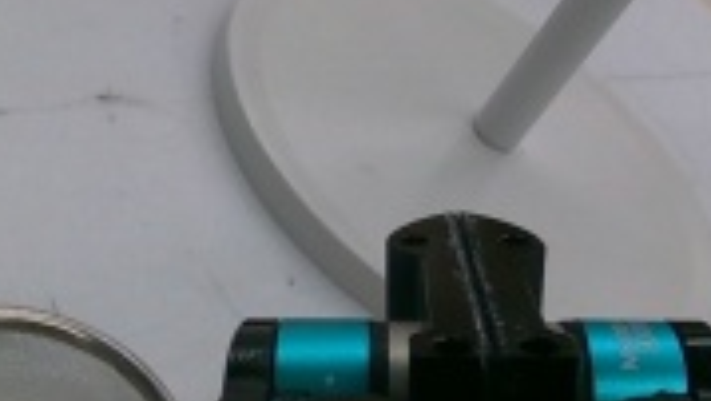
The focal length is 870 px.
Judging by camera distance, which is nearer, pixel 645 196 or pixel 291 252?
pixel 291 252

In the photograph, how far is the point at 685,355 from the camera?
0.079 m

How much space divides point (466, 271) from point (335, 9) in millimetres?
261

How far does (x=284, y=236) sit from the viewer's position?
9.95 inches

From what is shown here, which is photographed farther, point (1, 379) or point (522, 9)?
point (522, 9)

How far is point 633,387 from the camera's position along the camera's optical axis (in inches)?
3.01

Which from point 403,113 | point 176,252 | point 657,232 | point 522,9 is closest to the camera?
point 176,252

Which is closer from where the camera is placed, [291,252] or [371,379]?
[371,379]

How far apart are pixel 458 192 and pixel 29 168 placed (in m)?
0.134

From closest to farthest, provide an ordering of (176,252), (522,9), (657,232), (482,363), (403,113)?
(482,363)
(176,252)
(403,113)
(657,232)
(522,9)

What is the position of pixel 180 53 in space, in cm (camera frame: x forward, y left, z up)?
(29.1, 5.8, 4.8)

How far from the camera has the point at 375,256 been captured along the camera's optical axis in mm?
247

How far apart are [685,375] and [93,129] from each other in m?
0.203

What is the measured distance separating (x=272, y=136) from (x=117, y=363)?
0.319 ft

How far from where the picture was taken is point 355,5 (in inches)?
13.45

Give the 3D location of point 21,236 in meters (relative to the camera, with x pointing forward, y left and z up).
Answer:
(0.211, 0.081, -0.009)

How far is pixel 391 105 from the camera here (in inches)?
12.06

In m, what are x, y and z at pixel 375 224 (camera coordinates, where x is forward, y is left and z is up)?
(0.257, -0.006, -0.007)

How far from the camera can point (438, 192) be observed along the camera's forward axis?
28.4 centimetres

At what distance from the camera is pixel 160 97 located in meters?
0.270

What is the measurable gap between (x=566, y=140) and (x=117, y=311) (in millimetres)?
203

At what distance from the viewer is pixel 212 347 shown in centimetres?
21.4

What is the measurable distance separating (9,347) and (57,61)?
10.3cm
